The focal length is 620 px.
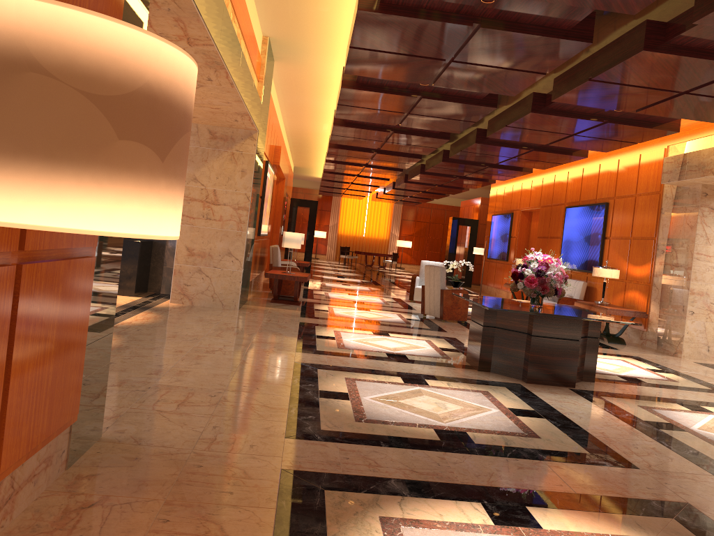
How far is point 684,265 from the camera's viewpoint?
9825mm

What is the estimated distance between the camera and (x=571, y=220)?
14.1 meters

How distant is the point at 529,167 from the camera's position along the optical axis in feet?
44.9

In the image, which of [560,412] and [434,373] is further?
[434,373]

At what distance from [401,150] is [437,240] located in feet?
70.0

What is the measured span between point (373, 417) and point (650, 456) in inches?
76.2

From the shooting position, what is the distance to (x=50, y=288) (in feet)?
8.05

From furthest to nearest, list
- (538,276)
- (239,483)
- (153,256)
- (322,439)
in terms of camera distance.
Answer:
1. (153,256)
2. (538,276)
3. (322,439)
4. (239,483)

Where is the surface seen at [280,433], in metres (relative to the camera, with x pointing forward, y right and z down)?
(3.90, -0.48, 1.20)

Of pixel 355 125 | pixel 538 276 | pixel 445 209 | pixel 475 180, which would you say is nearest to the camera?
pixel 538 276

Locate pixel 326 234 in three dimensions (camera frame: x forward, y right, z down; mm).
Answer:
(33800, -1659, -460)

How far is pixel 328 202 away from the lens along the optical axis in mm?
33766

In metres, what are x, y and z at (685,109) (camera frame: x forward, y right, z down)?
(7.48, 3.97, -1.62)

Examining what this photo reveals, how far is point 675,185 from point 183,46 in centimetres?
849

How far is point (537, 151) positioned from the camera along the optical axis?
37.9 feet

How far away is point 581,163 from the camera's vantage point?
46.1 ft

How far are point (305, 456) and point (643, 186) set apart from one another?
382 inches

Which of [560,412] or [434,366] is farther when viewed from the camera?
[434,366]

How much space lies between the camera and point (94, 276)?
3.06 m

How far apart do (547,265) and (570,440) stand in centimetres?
267

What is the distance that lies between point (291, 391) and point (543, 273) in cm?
325

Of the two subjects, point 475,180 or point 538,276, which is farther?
point 475,180

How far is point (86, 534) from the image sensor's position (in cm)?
241
